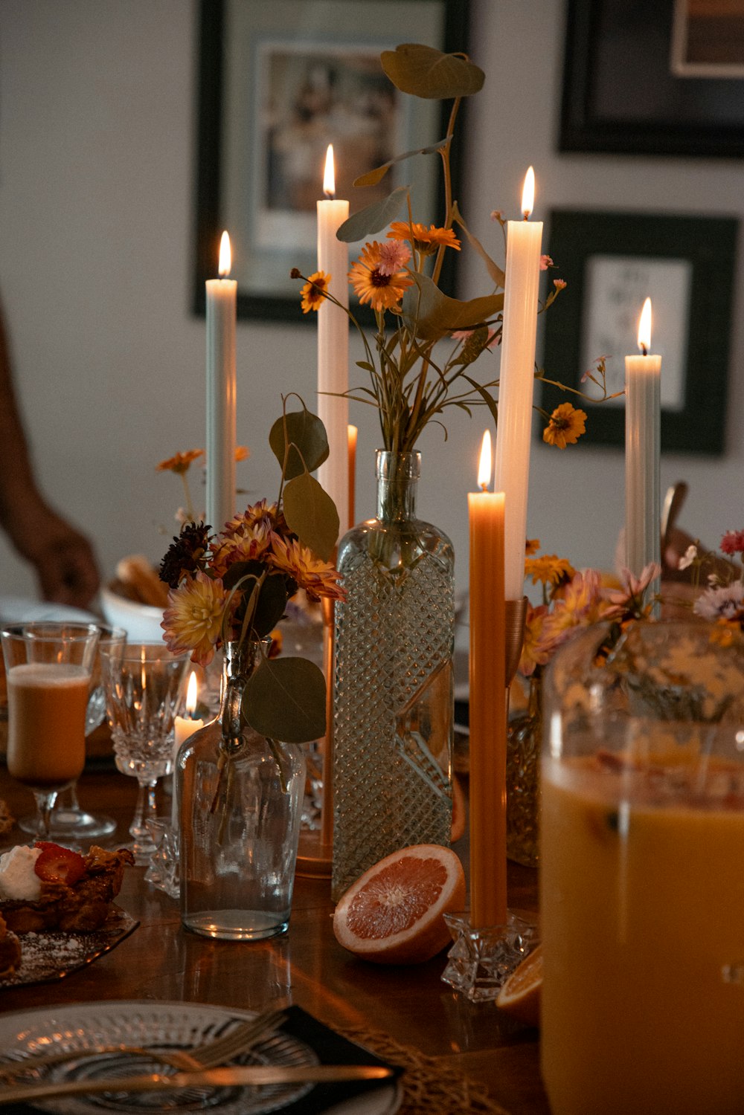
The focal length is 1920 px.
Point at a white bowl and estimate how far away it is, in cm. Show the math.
Pixel: (132, 617)
Opposite edges: (100, 597), (162, 635)
Size in the image = sqrt((162 - 100)^2 + (635 - 597)^2) = 73 px
True size: about 6.7 cm
Distance from the camera = focal length * true size / size in the image = 1920 * 6.7 / 73 = 176.2 cm
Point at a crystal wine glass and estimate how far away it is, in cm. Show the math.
Pixel: (143, 722)
Opposite edges: (143, 642), (143, 861)
Size in the image = 861 - 642 = 219 px
True size: about 14.3 cm
Distance from the camera = focal length * true size / size in the image = 1920 * 14.3 / 219 = 125.4 cm
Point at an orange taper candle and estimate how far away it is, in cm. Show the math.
Pixel: (487, 705)
Opposite edges: (484, 434), (487, 922)
Size in the image = sqrt((487 - 484)^2 + (922 - 434)^2) = 488 px
True size: about 25.6 cm
Distance from the camera = focal length * true size / size in the image = 1920 * 25.6 / 488 = 100.7 cm
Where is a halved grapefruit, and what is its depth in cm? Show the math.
Pixel: (402, 905)
Opposite edges: (350, 950), (458, 858)
Size in the image = sqrt((458 - 350)^2 + (950 - 858)^2) = 142 px
True size: about 7.8 cm
Distance from the camera = focal length * true size / size in the image = 1920 * 7.8 / 142 = 105.5 cm
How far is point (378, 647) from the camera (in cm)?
109.6
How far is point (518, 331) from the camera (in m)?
1.020
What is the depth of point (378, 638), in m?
1.096
